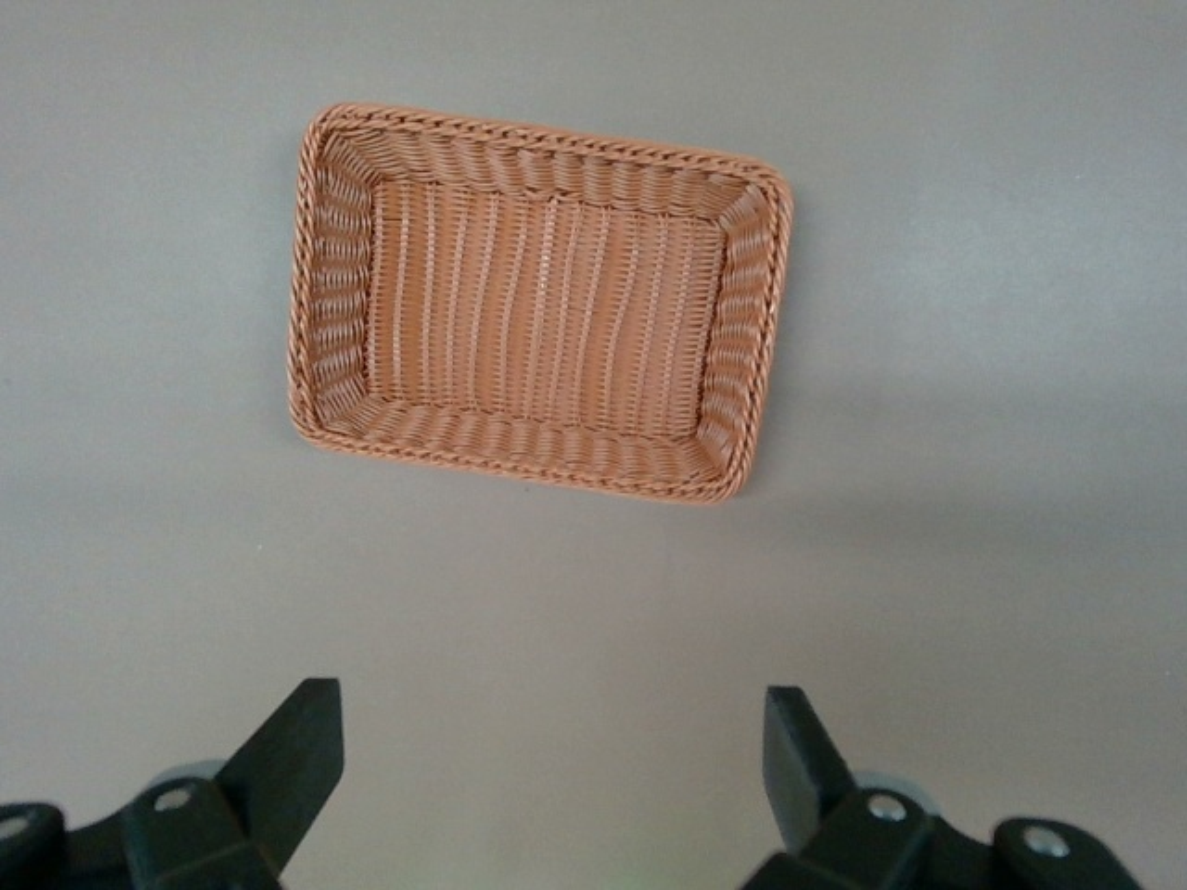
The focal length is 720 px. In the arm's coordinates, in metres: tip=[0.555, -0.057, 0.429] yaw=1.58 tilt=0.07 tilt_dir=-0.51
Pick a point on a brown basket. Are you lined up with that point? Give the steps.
Brown basket: pixel (542, 305)
Going straight down, the gripper lands at: (603, 460)
Error right in the image ≈ -0.046 m
Error up in the image ≈ 0.118 m
Image right, in the arm's axes = (cos(yaw), sin(yaw)) = (cos(1.58), sin(1.58)) = (-0.009, 1.000)
Image up, in the arm's axes = (-sin(yaw), cos(yaw)) = (-1.000, -0.009)
Move = error right × image right + error up × image up = -0.046 × (-0.009, 1.000) + 0.118 × (-1.000, -0.009) = (-0.118, -0.047) m
Goal = tip + move = (0.555, -0.057) + (-0.118, -0.047) = (0.437, -0.104) m
Distance to move = √((-0.118)² + (-0.047)²) = 0.127 m
Lined up (within 0.02 m)? 0.127 ≥ 0.02, so no
